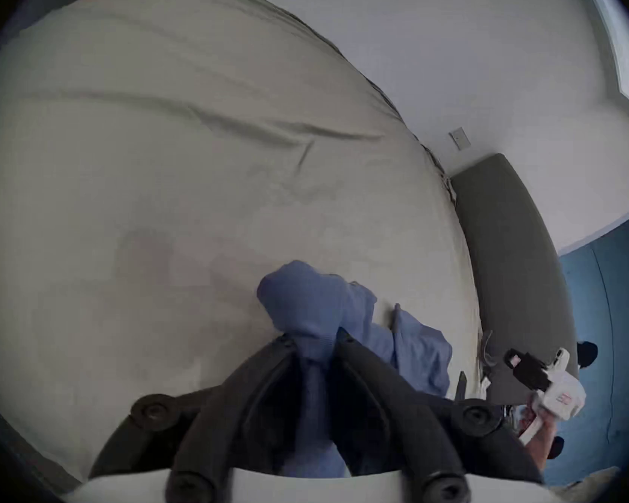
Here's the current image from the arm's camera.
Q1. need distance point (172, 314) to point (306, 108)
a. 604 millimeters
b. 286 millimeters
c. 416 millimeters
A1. c

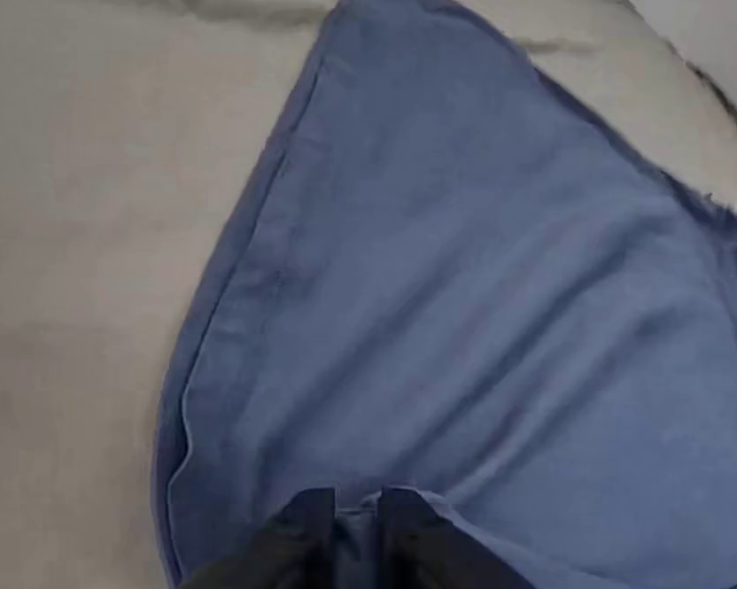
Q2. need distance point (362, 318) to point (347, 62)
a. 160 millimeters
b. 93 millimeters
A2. a

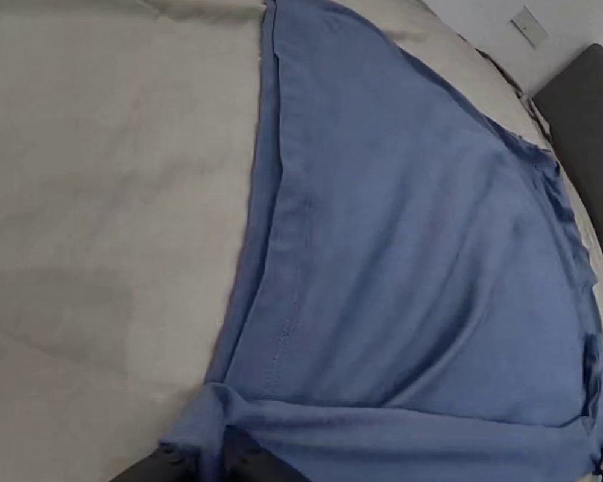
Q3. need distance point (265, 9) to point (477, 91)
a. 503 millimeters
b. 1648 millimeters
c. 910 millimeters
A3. a

